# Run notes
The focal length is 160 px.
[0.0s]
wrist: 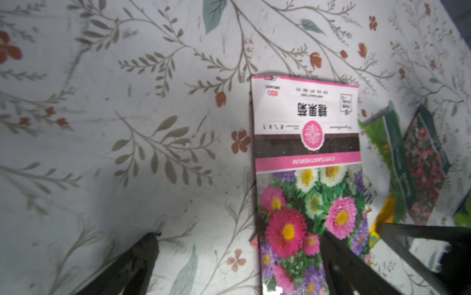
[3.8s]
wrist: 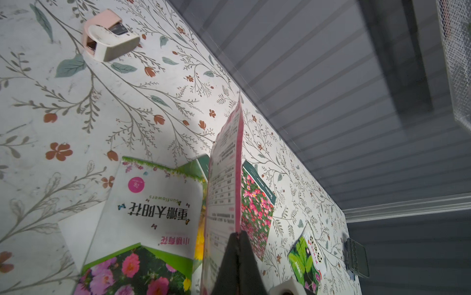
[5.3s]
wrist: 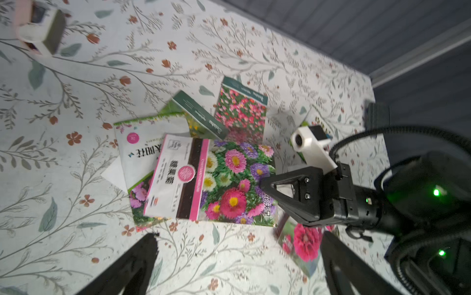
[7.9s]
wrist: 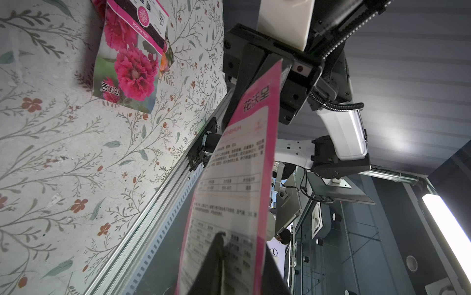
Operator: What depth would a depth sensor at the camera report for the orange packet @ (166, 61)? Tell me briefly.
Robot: The orange packet @ (166, 61) is at a depth of 0.320m.
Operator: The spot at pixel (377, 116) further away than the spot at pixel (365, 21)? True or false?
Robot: true
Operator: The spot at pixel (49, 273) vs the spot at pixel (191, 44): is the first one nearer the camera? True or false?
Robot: true
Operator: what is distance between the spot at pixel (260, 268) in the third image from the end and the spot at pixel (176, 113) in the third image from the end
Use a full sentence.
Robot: From the spot at pixel (260, 268) in the third image from the end to the spot at pixel (176, 113) in the third image from the end it is 0.266m.
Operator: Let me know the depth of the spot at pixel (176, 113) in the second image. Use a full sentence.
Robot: Looking through the camera, the spot at pixel (176, 113) in the second image is about 0.254m away.
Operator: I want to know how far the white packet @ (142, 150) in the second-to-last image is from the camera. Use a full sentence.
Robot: The white packet @ (142, 150) in the second-to-last image sits 0.251m from the camera.
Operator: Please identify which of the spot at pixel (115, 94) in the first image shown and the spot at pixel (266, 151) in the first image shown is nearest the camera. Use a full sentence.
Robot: Between the spot at pixel (115, 94) in the first image shown and the spot at pixel (266, 151) in the first image shown, the lens is nearest to the spot at pixel (115, 94) in the first image shown.
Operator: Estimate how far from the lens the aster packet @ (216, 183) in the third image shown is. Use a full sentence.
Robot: The picture puts the aster packet @ (216, 183) in the third image shown at a depth of 0.225m.
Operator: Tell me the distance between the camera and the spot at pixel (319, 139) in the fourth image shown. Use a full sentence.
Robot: The spot at pixel (319, 139) in the fourth image shown appears at a camera distance of 0.449m.
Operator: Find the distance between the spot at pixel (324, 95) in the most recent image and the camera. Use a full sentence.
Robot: The spot at pixel (324, 95) in the most recent image sits 0.230m from the camera.
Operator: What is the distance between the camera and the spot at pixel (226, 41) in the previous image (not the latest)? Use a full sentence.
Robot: Looking through the camera, the spot at pixel (226, 41) in the previous image (not the latest) is about 0.369m away.
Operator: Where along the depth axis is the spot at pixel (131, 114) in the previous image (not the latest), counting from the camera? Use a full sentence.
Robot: From the lens, the spot at pixel (131, 114) in the previous image (not the latest) is about 0.257m away.
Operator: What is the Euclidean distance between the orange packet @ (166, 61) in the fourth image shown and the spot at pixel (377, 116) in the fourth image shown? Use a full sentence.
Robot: Between the orange packet @ (166, 61) in the fourth image shown and the spot at pixel (377, 116) in the fourth image shown, the distance is 0.764m.
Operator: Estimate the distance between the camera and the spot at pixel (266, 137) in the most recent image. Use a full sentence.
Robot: Relative to the camera, the spot at pixel (266, 137) in the most recent image sits at a depth of 0.093m.
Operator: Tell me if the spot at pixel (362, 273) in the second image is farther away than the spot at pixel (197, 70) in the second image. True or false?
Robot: true
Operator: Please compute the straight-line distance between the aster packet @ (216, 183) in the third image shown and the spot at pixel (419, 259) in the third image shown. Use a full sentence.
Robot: The Euclidean distance from the aster packet @ (216, 183) in the third image shown to the spot at pixel (419, 259) in the third image shown measures 0.245m.
